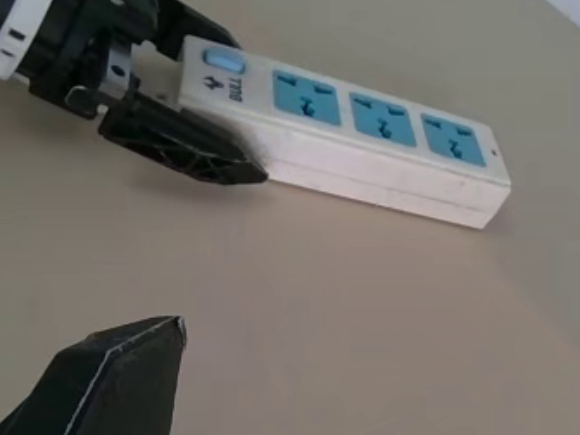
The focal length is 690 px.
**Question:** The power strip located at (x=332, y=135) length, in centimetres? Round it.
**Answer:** 18

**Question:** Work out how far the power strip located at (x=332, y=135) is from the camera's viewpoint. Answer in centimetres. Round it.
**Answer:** 33

